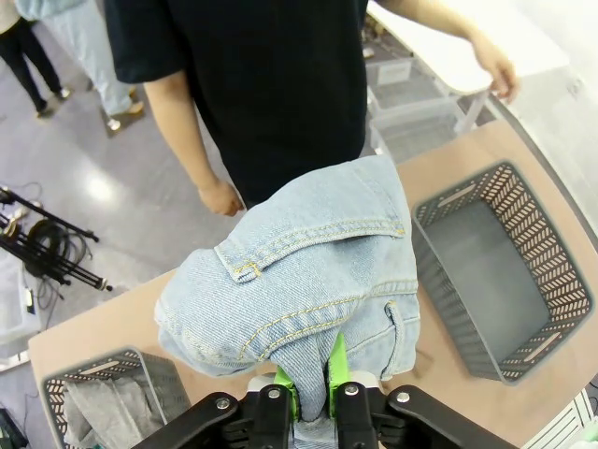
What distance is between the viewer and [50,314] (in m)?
1.464

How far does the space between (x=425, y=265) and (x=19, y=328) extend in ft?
6.369

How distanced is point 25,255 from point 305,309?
1663 mm

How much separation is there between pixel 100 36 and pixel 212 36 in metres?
1.504

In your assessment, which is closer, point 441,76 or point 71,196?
point 441,76

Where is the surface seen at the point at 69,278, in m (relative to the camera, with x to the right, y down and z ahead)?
(-1.243, 0.277, 1.538)

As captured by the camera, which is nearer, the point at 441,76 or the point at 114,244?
the point at 441,76

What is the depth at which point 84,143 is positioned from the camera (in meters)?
1.882

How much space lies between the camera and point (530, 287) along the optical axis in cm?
51.2

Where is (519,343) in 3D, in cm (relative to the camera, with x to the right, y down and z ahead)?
(39.1, 20.5, 48.2)

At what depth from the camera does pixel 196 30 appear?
348mm

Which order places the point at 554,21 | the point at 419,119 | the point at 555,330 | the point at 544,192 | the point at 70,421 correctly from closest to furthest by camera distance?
the point at 70,421
the point at 555,330
the point at 544,192
the point at 554,21
the point at 419,119

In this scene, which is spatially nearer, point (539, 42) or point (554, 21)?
point (539, 42)

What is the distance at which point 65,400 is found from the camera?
38.7 cm

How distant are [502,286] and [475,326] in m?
0.189

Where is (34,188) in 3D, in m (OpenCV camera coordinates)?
(-1.780, -0.262, 1.782)

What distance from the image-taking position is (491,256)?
54.5cm

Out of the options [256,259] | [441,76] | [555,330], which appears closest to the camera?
[256,259]

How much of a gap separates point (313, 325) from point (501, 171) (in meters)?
0.529

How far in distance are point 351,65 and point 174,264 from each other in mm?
1314

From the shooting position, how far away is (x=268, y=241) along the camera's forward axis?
11.8 centimetres

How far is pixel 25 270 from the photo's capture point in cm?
154.4

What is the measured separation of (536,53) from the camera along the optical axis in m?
0.748
